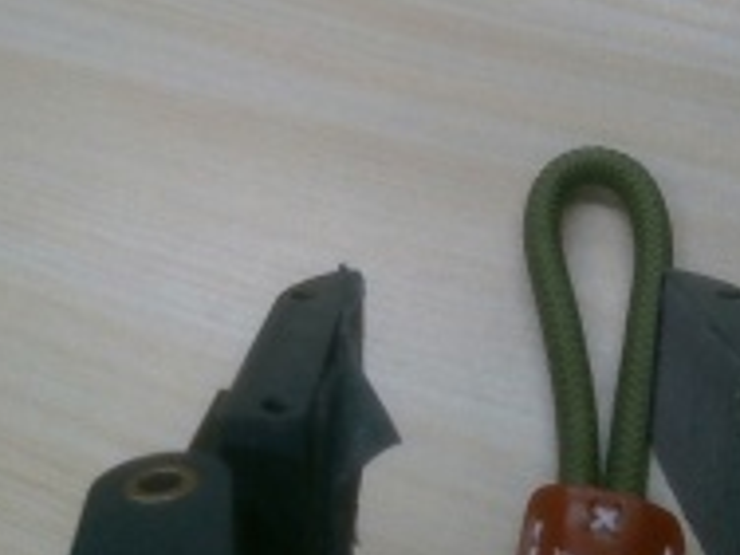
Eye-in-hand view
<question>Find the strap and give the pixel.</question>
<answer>(604, 305)</answer>
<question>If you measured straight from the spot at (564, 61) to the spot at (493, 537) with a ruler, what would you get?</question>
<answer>The Euclidean distance from the spot at (564, 61) to the spot at (493, 537) measures 10.1cm.</answer>
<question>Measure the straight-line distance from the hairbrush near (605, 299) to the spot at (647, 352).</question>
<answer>I'd need a view that shows the hairbrush, and this one doesn't.</answer>
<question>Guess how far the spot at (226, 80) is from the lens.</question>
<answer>The camera is separated from the spot at (226, 80) by 20.1cm.</answer>
